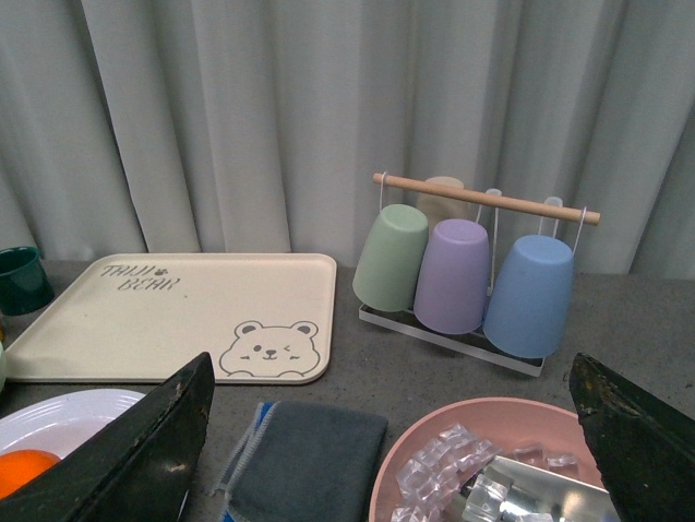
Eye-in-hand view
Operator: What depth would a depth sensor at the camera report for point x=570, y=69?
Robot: 543 mm
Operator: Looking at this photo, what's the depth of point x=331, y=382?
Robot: 482 mm
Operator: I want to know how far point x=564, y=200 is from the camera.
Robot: 649 mm
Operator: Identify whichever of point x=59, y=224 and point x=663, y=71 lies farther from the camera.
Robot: point x=59, y=224
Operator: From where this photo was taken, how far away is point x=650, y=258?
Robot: 683 mm
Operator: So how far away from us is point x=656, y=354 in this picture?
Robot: 522 mm
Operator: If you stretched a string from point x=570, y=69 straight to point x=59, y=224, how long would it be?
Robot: 779 mm
